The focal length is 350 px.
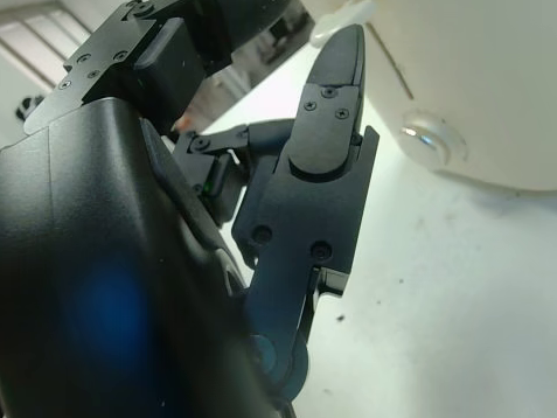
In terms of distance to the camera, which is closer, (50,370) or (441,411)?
(50,370)

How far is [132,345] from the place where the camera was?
0.038 m

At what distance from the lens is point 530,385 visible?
0.451ft

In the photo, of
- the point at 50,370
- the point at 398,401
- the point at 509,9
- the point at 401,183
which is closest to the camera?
the point at 50,370

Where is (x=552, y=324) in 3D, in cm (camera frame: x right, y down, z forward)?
(10.7, 4.5, 14.6)

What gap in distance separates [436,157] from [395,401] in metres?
0.118

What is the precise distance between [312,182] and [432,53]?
0.116 meters

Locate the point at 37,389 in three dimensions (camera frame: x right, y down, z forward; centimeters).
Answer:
(-2.7, 2.0, 3.8)

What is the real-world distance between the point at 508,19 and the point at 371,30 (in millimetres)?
53

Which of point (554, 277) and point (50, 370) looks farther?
point (554, 277)

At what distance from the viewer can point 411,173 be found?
24.7cm

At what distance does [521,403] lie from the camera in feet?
0.446

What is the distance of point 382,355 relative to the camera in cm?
18.0

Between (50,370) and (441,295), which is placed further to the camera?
(441,295)

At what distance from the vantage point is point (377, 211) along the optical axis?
0.802 ft

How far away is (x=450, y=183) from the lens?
0.220 metres

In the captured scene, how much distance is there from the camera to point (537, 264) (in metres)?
0.163

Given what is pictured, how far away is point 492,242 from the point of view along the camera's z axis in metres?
0.181

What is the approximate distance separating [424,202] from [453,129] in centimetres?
6.2

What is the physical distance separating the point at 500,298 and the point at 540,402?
4.3 cm

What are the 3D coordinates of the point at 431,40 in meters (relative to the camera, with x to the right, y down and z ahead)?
(0.061, -0.067, 0.140)

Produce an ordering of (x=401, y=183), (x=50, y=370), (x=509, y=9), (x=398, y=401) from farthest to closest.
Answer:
(x=401, y=183) → (x=398, y=401) → (x=509, y=9) → (x=50, y=370)
